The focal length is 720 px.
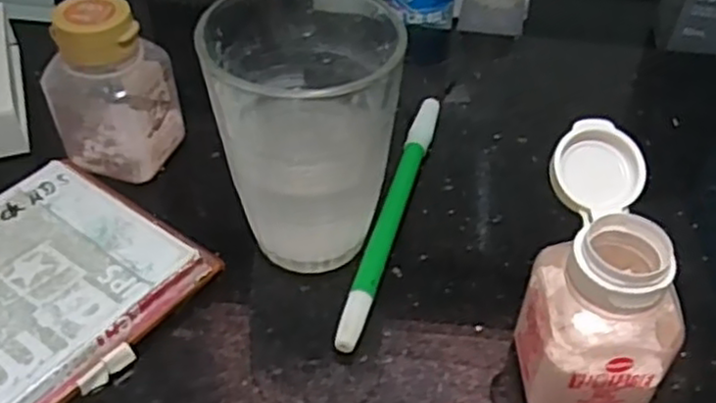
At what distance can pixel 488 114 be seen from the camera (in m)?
0.36

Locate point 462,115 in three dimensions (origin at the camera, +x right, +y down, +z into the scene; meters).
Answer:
(0.052, -0.043, 0.357)

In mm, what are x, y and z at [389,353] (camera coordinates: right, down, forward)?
(11, 55, 258)

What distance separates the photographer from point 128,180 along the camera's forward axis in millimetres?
319

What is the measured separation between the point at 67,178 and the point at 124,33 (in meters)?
0.06

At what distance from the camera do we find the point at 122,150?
1.085 feet

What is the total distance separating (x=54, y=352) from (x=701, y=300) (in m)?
0.24

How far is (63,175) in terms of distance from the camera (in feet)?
0.99

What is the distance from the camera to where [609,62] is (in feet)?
1.31

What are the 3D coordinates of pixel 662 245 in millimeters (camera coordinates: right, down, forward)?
(89, 13, 207)

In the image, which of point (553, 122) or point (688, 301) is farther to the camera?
point (553, 122)

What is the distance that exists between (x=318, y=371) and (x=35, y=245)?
0.12 m

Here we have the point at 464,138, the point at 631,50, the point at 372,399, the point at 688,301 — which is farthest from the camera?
the point at 631,50

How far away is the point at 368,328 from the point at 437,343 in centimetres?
2.6

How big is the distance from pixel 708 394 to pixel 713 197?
107 mm

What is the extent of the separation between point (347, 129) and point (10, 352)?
139 millimetres

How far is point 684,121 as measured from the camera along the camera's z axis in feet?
1.16

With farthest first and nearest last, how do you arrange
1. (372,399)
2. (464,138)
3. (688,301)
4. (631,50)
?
(631,50) > (464,138) > (688,301) > (372,399)

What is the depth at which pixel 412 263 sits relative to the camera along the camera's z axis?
0.29 metres

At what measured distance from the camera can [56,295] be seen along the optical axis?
0.846ft

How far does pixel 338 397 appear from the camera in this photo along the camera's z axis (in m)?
0.24

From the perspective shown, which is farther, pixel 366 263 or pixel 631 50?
pixel 631 50

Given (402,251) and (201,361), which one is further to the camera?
(402,251)
